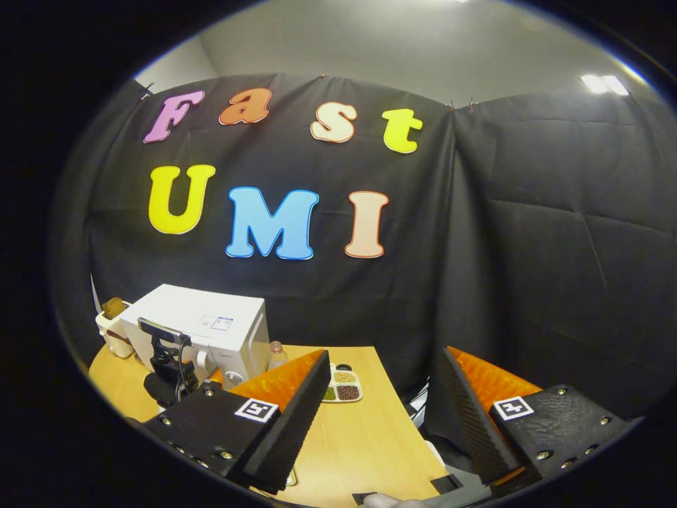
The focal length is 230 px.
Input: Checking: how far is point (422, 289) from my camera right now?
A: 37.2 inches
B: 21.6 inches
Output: A
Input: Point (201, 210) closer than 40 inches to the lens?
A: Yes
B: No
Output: A
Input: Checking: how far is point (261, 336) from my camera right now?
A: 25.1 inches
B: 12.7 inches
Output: A
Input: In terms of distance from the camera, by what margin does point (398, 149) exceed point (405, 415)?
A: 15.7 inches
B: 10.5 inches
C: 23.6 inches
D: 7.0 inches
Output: A
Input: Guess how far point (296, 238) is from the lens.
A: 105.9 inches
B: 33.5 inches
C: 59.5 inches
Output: B
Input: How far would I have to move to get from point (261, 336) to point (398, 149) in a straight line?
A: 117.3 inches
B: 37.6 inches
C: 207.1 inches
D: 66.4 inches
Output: B
